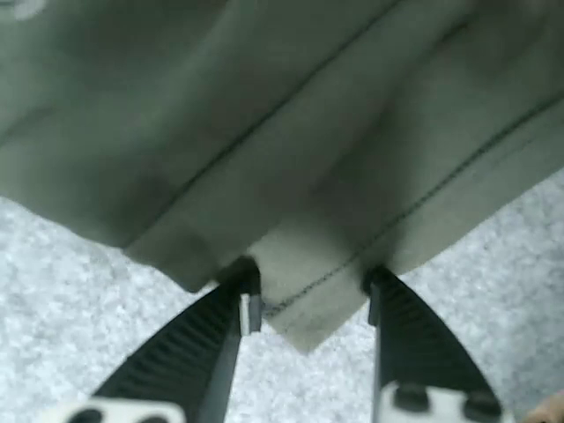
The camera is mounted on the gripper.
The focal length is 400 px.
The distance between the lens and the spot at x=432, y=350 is 9.0 cm.
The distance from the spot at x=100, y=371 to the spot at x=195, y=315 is 6.8 cm.
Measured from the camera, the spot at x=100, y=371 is 14.8 cm away.
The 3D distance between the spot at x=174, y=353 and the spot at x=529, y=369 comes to 15.5 cm.
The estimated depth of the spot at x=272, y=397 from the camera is 15.8 cm.
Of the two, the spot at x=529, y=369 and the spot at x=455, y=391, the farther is the spot at x=529, y=369.
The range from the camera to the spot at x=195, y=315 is 10.6 cm.
